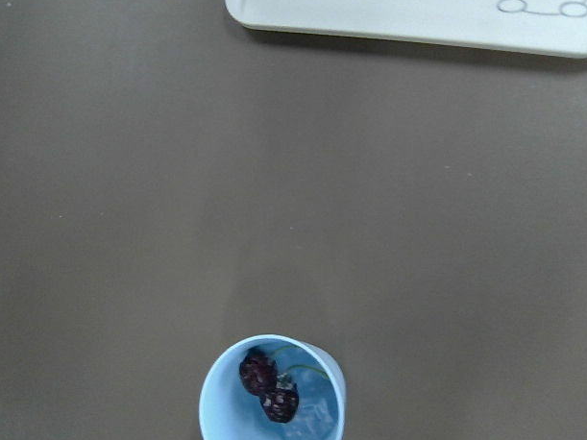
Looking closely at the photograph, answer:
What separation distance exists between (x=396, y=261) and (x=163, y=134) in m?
0.220

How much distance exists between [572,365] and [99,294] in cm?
34.0

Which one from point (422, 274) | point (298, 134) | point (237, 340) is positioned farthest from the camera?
point (298, 134)

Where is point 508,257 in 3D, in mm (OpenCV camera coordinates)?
(140, 25, 290)

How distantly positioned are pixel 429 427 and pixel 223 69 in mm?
312

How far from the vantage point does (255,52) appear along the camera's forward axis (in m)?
0.372

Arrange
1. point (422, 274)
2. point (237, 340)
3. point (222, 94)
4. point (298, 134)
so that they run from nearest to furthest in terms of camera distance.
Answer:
point (422, 274) < point (237, 340) < point (298, 134) < point (222, 94)

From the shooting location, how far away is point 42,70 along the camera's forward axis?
1.412ft

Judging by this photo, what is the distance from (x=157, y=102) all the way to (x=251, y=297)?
0.192 m

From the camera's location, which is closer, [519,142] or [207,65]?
[519,142]

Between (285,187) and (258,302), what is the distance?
88 millimetres

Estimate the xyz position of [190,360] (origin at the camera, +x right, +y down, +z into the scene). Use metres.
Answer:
(-0.076, 0.105, 0.330)

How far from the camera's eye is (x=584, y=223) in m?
0.282

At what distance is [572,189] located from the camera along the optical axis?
288 millimetres

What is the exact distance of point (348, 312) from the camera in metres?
0.308

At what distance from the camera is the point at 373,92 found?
0.338 meters

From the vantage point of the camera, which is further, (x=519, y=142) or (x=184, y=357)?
(x=184, y=357)

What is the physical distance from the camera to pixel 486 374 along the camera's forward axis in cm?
27.9

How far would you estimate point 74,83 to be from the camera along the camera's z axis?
416 millimetres

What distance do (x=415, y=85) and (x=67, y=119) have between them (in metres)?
0.310

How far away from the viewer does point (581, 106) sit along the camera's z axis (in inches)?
11.71

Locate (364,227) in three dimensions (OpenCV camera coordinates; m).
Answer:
(0.051, 0.005, 0.318)

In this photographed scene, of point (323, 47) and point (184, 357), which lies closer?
point (184, 357)
